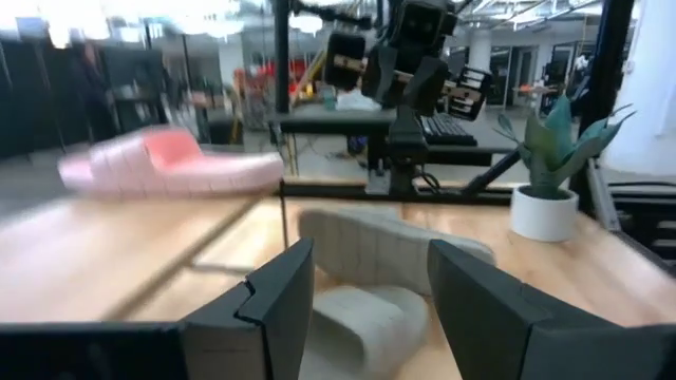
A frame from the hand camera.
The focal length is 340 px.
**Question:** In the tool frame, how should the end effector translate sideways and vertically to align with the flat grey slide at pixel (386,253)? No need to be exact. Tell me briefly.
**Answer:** It's 5 centimeters right and 17 centimeters down.

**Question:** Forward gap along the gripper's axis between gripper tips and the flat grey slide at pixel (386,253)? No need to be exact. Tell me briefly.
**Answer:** Still 29 centimeters.

